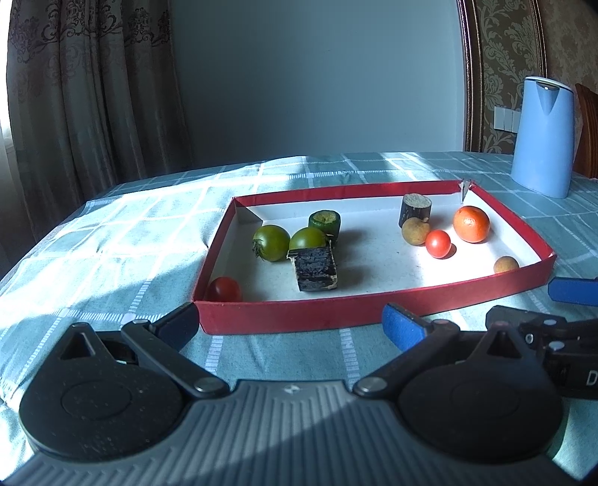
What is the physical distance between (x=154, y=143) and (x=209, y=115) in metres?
0.276

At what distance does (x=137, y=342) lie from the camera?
0.252 ft

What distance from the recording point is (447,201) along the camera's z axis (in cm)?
33.5

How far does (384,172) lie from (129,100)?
2.961 ft

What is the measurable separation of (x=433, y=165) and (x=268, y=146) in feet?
2.624

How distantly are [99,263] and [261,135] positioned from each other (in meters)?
0.989

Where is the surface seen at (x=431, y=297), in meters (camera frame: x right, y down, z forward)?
(0.095, 0.041, 0.169)

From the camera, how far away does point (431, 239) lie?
240 millimetres

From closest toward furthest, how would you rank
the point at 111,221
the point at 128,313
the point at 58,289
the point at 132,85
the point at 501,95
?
the point at 128,313 < the point at 58,289 < the point at 111,221 < the point at 501,95 < the point at 132,85

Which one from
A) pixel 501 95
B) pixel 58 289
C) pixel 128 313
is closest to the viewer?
pixel 128 313

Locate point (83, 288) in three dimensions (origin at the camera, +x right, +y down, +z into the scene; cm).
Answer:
(-23.0, 5.7, 24.2)

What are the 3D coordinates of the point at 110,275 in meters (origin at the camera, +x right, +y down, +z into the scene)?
(-0.201, 0.043, 0.262)

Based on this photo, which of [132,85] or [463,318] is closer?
[463,318]

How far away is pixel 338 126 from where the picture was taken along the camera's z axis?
106.1cm

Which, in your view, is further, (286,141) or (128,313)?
(286,141)

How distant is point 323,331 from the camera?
18.6cm

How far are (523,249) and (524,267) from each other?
7.9 centimetres

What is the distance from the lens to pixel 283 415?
0.050m

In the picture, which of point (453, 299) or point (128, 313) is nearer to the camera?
point (453, 299)

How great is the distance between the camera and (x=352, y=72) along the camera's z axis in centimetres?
93.3

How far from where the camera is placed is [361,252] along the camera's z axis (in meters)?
0.264

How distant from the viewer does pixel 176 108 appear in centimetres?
112.3

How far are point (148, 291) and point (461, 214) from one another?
325mm
